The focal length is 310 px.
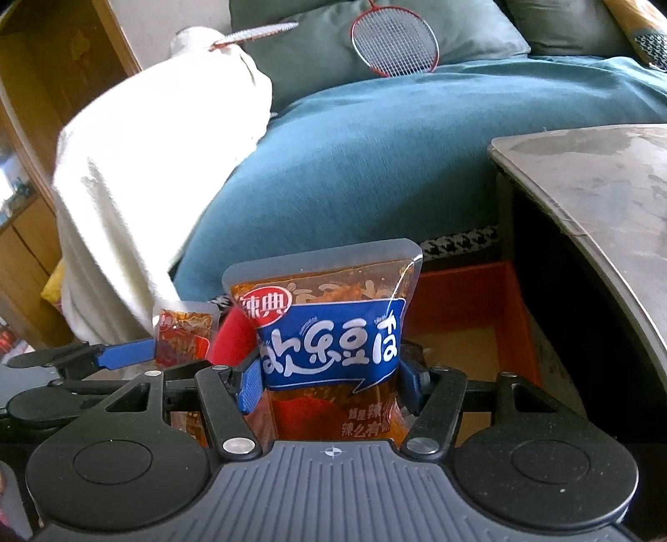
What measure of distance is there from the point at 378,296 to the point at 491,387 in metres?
0.05

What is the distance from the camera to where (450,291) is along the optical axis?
249mm

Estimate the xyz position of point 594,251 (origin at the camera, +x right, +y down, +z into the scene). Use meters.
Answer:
(0.121, -0.015, 0.105)

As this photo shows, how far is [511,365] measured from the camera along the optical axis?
0.20 m

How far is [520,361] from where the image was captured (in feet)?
0.58

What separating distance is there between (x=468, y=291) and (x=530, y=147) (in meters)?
0.13

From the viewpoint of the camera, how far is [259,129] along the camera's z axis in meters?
0.51

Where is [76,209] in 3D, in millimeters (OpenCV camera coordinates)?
(-281, -80, 247)

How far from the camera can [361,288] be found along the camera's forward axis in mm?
107

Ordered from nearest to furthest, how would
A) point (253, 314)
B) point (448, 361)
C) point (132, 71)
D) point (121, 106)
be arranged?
1. point (253, 314)
2. point (448, 361)
3. point (121, 106)
4. point (132, 71)

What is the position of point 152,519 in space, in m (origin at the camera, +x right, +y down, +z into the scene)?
(-0.029, 0.037, 0.032)

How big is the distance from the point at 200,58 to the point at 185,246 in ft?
1.26

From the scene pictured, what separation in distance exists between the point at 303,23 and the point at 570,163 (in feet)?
2.50

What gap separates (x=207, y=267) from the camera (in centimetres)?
31.1

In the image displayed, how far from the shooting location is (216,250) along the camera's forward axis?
0.30 m

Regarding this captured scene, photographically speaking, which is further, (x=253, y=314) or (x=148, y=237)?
(x=148, y=237)

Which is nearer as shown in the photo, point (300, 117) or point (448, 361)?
point (448, 361)

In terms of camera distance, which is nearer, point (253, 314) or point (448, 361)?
point (253, 314)

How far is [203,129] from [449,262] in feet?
1.22

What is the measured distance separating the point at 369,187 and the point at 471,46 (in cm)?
65.0

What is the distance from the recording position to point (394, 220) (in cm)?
26.9

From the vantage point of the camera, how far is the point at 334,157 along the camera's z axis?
276mm

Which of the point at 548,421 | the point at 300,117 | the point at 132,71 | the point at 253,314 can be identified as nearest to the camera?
the point at 548,421
